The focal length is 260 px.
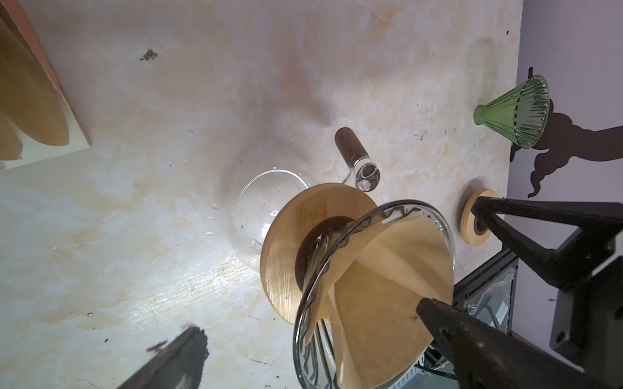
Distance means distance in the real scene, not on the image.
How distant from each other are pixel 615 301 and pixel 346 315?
15.3cm

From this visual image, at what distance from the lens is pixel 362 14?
291 mm

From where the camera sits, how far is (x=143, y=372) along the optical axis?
0.072 meters

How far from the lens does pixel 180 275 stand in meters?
0.258

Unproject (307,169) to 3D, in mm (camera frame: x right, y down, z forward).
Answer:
(-3, -27, 299)

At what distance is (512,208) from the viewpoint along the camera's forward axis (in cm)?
17.4

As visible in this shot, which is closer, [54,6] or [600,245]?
[600,245]

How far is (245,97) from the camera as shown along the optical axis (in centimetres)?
25.3

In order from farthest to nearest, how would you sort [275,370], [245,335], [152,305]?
1. [275,370]
2. [245,335]
3. [152,305]

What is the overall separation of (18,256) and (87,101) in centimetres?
11.7

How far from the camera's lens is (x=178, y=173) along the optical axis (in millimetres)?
240

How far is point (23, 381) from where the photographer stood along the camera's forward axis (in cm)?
22.0

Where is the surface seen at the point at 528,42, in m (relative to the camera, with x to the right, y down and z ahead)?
(0.426, -0.279, 0.483)

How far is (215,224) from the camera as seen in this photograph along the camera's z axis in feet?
0.866

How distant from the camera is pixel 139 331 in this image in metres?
0.252

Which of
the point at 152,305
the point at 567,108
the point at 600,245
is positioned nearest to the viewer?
the point at 600,245

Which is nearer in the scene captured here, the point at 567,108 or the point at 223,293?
the point at 223,293

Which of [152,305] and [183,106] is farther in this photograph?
[152,305]

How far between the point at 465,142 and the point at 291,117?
319 mm

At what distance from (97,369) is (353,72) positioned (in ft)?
1.214

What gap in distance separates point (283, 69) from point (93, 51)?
0.147 meters

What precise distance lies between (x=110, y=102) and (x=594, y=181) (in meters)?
0.727

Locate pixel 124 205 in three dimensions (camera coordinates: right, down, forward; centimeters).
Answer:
(-15.4, 0.9, 22.6)
